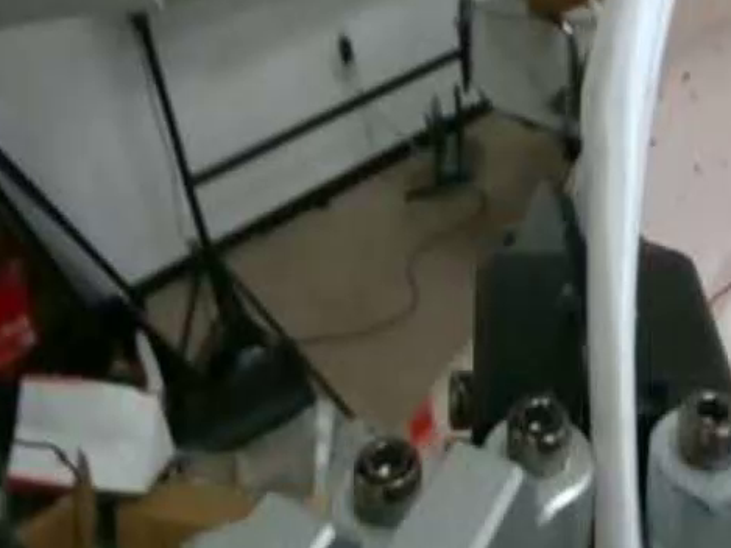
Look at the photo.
1. Please compute the straight-line distance between the surface at (86, 226) and the surface at (181, 27). Measure in m. Leave out the unit.
0.63
2. distance from camera to the surface at (181, 27)? Measure in m. Leave out the unit.
2.82
3. From where this photo was taken, how far away is the surface at (435, 347)? Measure in m. Leave out the unit.
2.34
4. How long would a straight line from the surface at (35, 414) to the surface at (430, 332) be? Measure in m. Leave out the unit.
1.11
5. Taking depth into account, what's the distance between the surface at (84, 210) and the surface at (435, 347)? Measure in m. Leave out the unit.
1.36
6. The surface at (35, 414) and the surface at (441, 63): which of them is farther from the lens?
surface at (441, 63)
